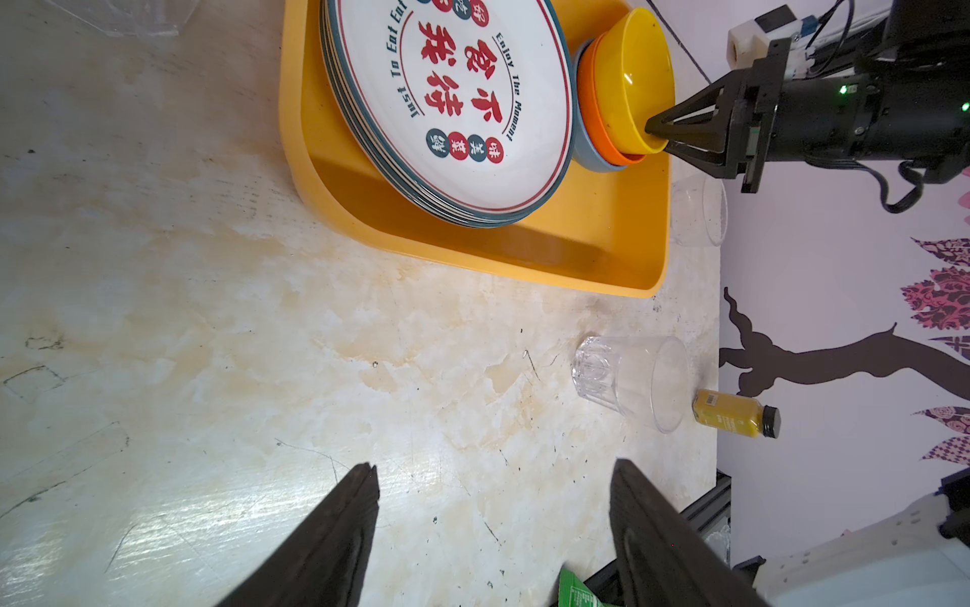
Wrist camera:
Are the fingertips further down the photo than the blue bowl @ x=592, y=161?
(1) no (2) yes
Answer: (2)
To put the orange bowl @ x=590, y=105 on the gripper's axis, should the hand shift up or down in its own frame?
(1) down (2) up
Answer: (2)
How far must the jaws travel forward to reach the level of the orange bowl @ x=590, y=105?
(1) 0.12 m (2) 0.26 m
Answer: (2)
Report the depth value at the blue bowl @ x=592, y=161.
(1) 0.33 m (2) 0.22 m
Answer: (1)
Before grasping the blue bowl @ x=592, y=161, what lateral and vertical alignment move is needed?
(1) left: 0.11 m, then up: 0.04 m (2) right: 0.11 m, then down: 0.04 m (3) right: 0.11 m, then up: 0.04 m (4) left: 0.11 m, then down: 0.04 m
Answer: (3)
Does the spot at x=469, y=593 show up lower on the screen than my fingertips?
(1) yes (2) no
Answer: (1)
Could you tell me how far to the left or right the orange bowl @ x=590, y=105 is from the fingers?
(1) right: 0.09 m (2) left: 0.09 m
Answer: (1)
